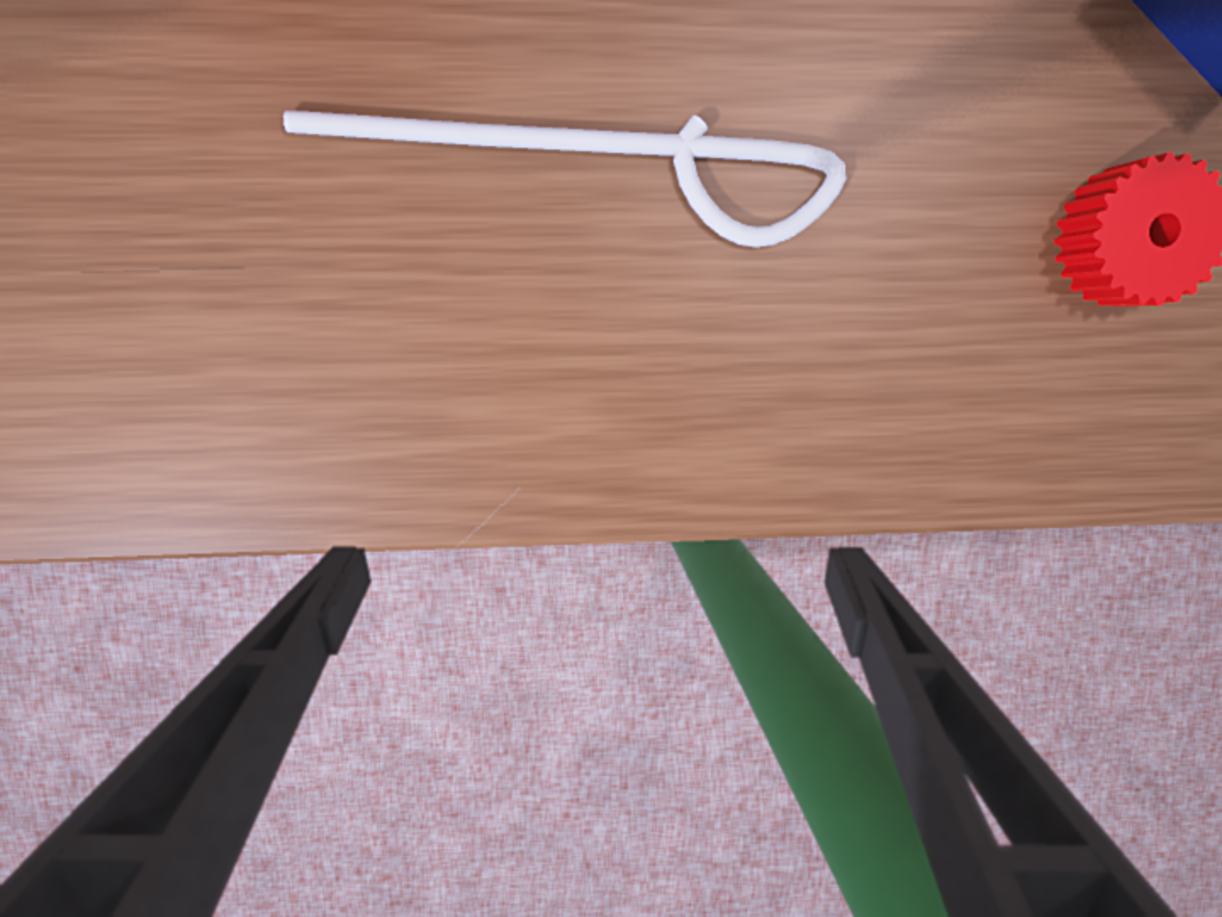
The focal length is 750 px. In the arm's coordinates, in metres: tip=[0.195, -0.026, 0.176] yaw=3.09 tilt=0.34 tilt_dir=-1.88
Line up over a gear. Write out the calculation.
Gear: at (1119, 231)
Spot straight below the gripper: (578, 443)
Error right in the picture ≈ 0.153 m
Error up in the picture ≈ 0.062 m
Picture right, in the arm's axes = (cos(yaw), sin(yaw)) = (cos(3.09), sin(3.09)) = (-0.999, 0.052)
Picture up, in the arm's axes = (-sin(yaw), cos(yaw)) = (-0.052, -0.999)
Move = error right × picture right + error up × picture up = 0.153 × (-0.999, 0.052) + 0.062 × (-0.052, -0.999) = (-0.156, -0.054) m
Goal = tip + move = (0.195, -0.026) + (-0.156, -0.054) = (0.039, -0.080) m
Distance to move = √((-0.156)² + (-0.054)²) = 0.165 m
Lined up to begin with (within 0.02 m)? 0.165 ≥ 0.02, so no
